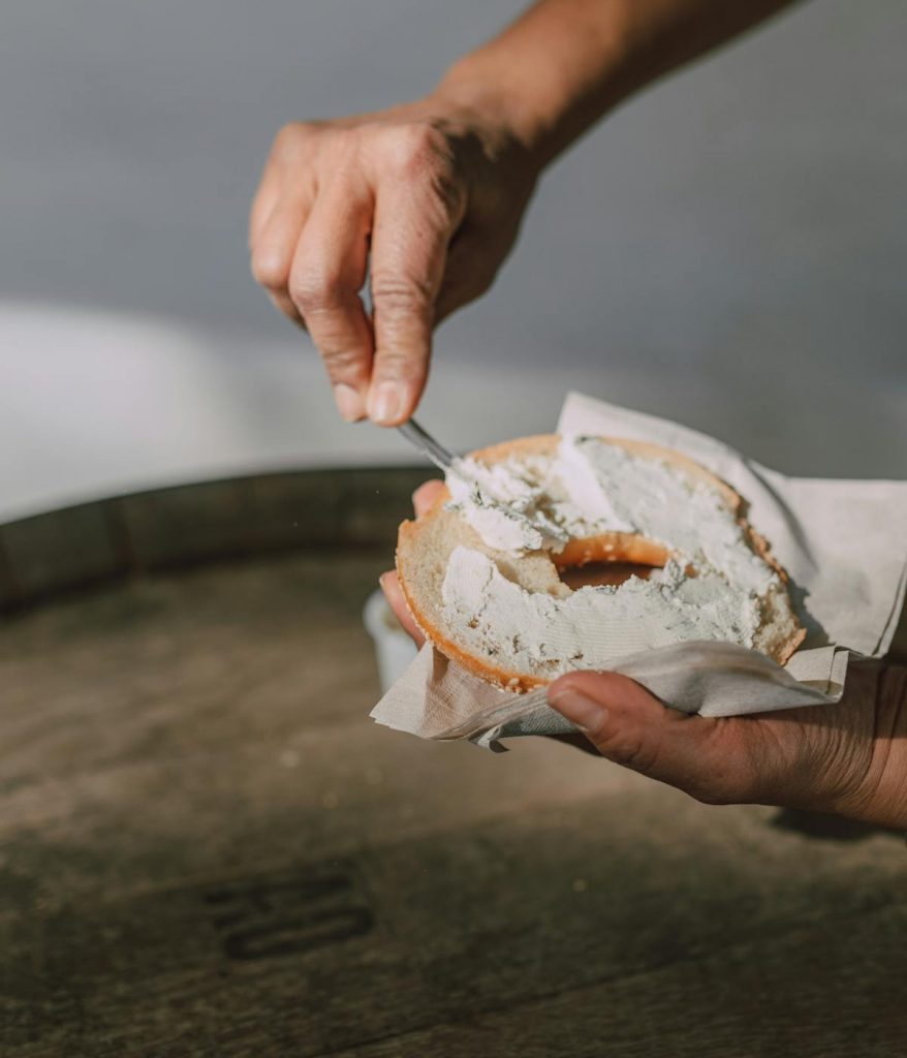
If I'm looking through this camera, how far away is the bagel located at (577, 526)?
47.6 cm
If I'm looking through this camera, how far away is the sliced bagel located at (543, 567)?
45.8 cm
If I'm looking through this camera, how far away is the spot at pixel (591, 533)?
47.3 cm
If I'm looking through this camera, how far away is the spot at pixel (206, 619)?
57.5 cm
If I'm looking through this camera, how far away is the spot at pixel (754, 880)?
46.5 cm
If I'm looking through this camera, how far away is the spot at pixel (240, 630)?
56.8 cm
